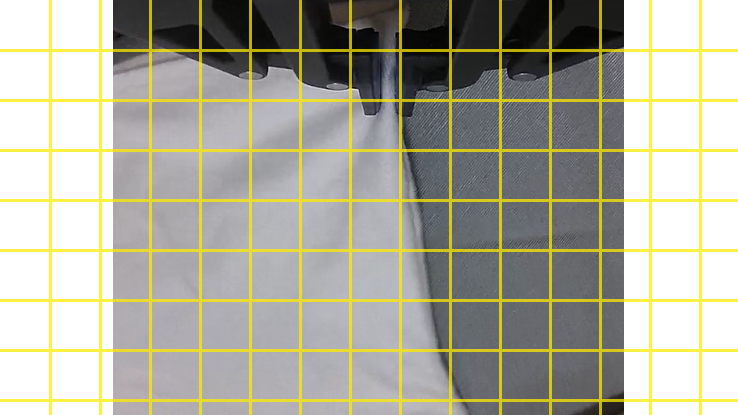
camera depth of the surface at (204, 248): 24.8 centimeters
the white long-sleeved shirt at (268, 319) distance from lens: 26.0 centimeters
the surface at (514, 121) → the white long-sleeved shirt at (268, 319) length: 20.0 centimeters
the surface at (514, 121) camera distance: 18.9 centimeters
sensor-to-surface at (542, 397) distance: 24.8 centimeters
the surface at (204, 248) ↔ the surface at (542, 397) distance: 26.0 centimeters
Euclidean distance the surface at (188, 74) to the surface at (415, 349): 21.7 centimeters
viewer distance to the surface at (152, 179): 23.7 centimeters
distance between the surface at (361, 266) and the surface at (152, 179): 14.9 centimeters
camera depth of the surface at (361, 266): 23.1 centimeters
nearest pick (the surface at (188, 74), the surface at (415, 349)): the surface at (188, 74)
